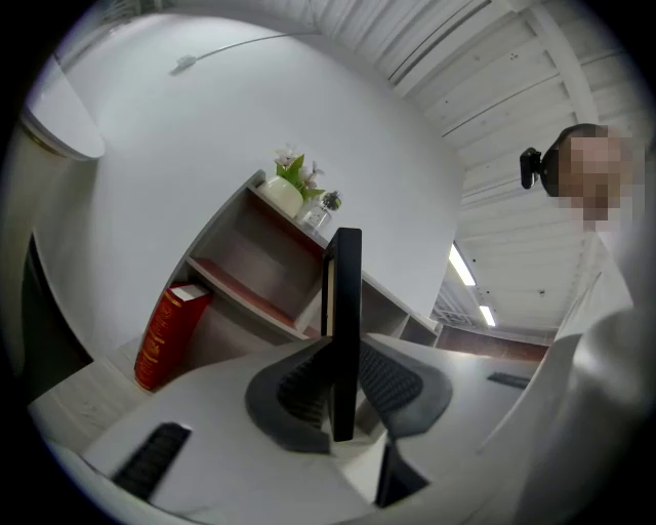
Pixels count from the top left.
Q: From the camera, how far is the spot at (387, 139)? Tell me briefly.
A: About 27.5in from the camera.
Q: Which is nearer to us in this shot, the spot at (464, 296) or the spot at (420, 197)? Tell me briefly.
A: the spot at (420, 197)
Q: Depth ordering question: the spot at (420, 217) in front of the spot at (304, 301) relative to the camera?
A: no
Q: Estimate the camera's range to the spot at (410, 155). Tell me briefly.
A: About 30.3in from the camera.
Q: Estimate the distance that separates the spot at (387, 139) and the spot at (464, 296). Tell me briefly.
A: Roughly 142.1in in a straight line.
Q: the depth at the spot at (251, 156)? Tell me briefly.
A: Roughly 16.7in.
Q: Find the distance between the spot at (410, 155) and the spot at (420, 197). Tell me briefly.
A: Somewhere around 11.0in.
